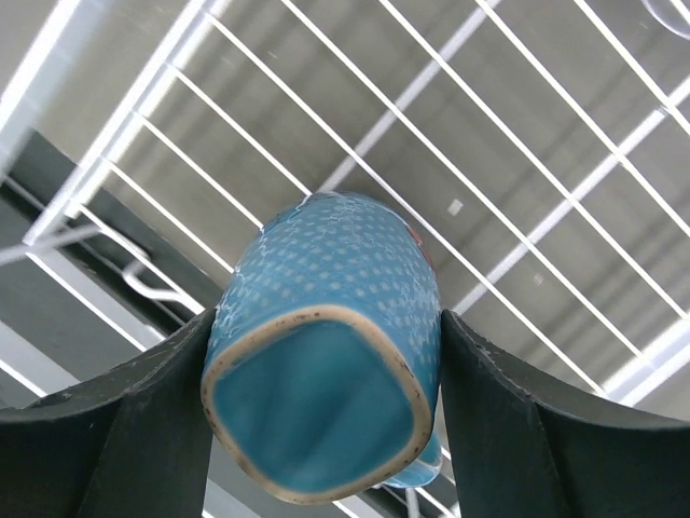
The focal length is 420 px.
(1) Pick the farther one: the spot at pixel (495, 430) or the spot at pixel (8, 318).
Solution: The spot at pixel (8, 318)
(2) I need to know if the spot at pixel (663, 343) is closer than 300 mm to the camera.
Solution: Yes
(3) please estimate depth for the spot at pixel (191, 284)
Measure in mm.
Solution: About 230 mm
(4) How much farther from the viewer is the spot at pixel (555, 166) than the spot at pixel (355, 230)? Measure in mm.
Solution: About 85 mm
(5) camera to the spot at pixel (346, 158) distance pls
Measure in mm.
Solution: About 215 mm
(6) how far apart the spot at pixel (346, 158) and the spot at pixel (191, 284)
Measure in mm.
Solution: About 108 mm
